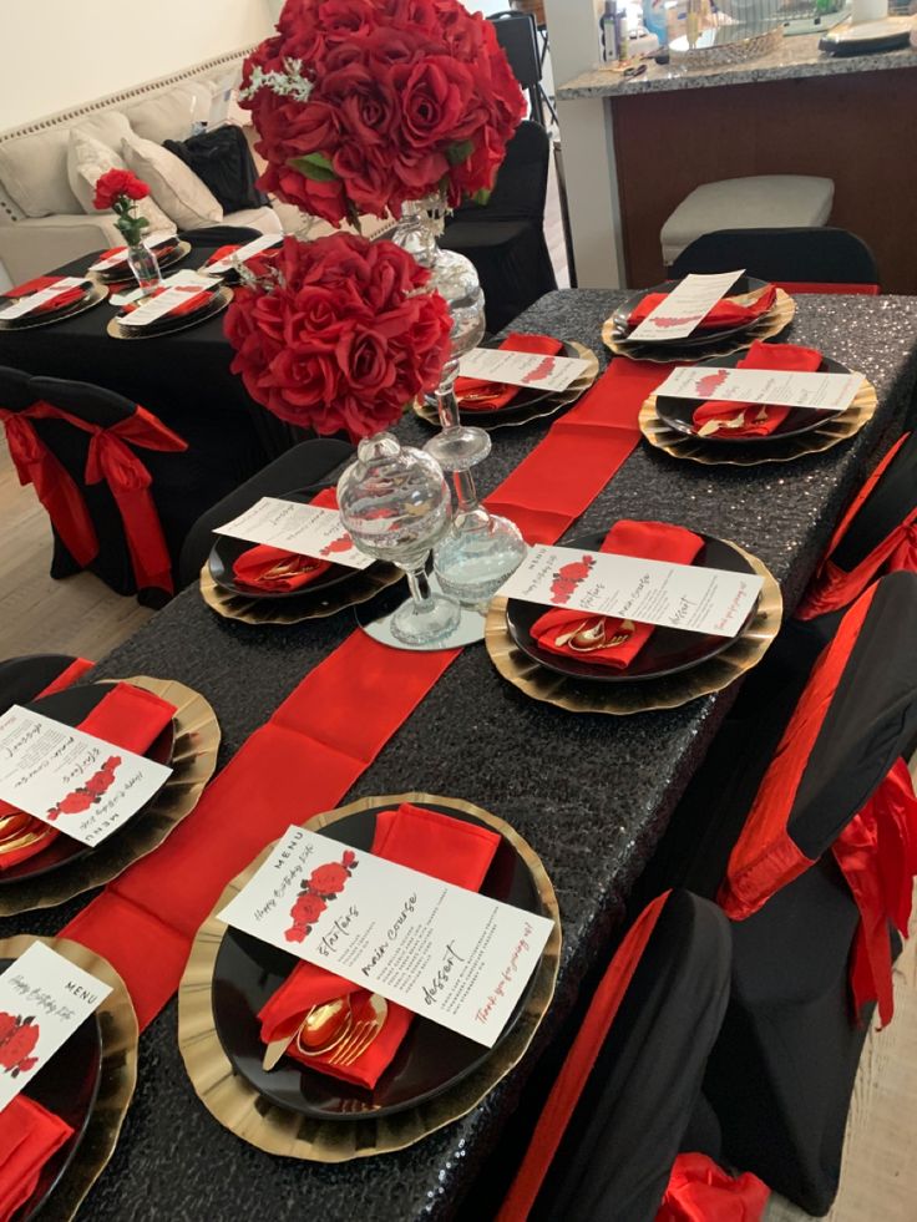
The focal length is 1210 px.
**Question:** Camera-to-menu card at (394, 932) range in mm?
**Answer:** 984

**Question:** Camera distance of the gold scalloped charger plate at (361, 1130) in mm?
**Answer:** 889

**Question:** Tell me the distance between the menu card at (394, 932) and the folded red napkin at (320, 985). In mm, please.
**Answer:** 74

**Question:** Is it more than 400 mm from the camera to the folded red napkin at (320, 985)?
**Answer:** Yep

**Question:** distance between the black dinner plate at (421, 1040) and the point at (878, 750) in mm?
**Answer:** 446

**Question:** From the camera's point of view, is the black dinner plate at (421, 1040) or the point at (52, 739) farther away?
**Answer:** point at (52, 739)

**Question:** Is the point at (907, 493) nearer the camera than the point at (878, 750), or is it the reverse?
**Answer:** point at (878, 750)

